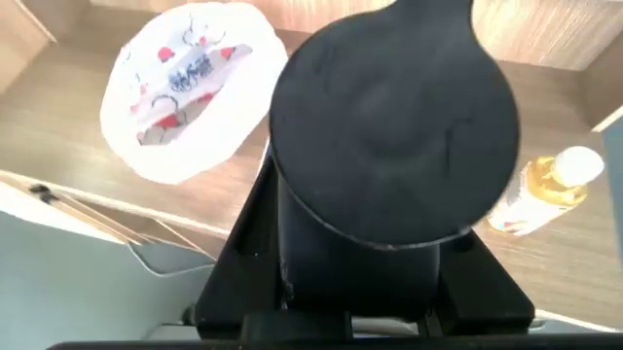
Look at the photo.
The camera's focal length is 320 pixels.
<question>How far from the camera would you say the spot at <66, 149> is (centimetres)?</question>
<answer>Around 60.8 centimetres</answer>
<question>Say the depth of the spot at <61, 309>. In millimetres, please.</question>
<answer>Around 1114 millimetres</answer>
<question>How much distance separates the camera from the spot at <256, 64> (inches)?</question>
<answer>Around 20.5 inches</answer>
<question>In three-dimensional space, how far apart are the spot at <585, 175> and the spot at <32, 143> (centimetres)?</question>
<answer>Around 88.4 centimetres</answer>
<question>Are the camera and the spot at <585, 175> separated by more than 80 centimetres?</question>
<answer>No</answer>
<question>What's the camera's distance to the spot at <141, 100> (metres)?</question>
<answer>Around 0.537 metres</answer>
